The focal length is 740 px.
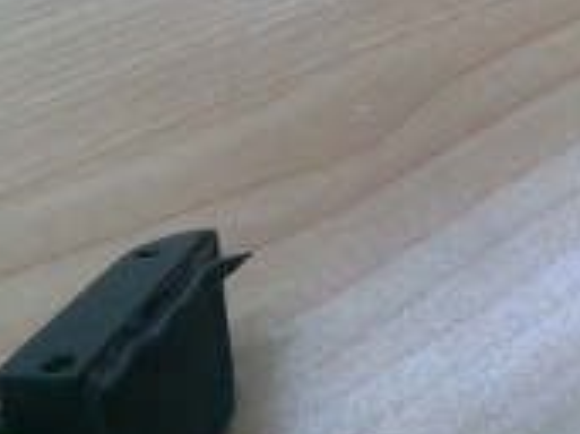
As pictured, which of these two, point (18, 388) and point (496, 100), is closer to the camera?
point (18, 388)

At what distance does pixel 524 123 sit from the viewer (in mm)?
120

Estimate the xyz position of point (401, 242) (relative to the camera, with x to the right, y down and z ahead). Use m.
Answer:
(0.017, 0.004, 0.113)

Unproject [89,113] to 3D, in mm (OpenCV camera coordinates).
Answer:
(-32, -17, 135)

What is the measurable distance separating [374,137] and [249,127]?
0.021 m

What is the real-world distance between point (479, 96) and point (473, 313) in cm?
4.0

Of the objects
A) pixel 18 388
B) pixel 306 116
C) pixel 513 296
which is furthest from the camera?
pixel 306 116

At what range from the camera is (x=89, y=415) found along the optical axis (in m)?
0.065

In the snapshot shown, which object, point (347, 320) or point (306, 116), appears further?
point (306, 116)

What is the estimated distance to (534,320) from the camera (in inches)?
4.03

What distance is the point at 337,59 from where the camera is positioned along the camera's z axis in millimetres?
133

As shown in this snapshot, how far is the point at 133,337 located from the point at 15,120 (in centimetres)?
7.4

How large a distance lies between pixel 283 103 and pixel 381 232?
1.20 inches

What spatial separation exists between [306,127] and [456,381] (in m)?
0.051

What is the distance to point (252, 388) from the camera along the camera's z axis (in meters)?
0.105

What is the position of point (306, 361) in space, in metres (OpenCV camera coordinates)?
(0.003, 0.021, 0.105)

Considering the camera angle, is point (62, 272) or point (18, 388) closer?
point (18, 388)

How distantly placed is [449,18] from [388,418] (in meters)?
0.075

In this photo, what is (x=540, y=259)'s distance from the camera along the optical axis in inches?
4.22

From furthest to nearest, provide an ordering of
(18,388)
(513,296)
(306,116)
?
(306,116) → (513,296) → (18,388)

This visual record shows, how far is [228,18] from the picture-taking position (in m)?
0.142

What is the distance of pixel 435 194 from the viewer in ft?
0.381

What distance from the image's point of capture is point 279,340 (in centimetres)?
10.8
